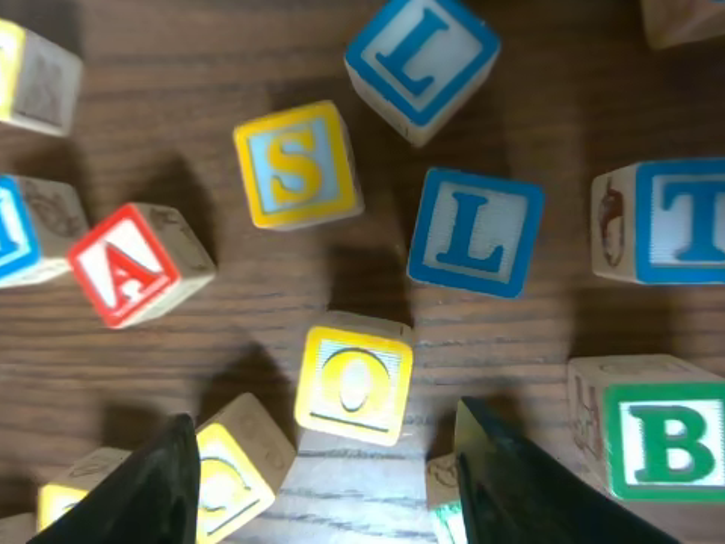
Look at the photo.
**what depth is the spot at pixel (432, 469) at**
15.9 centimetres

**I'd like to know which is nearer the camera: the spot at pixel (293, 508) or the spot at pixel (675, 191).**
The spot at pixel (675, 191)

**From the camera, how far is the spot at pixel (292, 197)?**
13.6 centimetres

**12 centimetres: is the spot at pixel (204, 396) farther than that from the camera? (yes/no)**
Yes

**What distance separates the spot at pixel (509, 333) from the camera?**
16.2 centimetres

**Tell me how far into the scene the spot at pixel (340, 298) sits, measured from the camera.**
16.7 centimetres

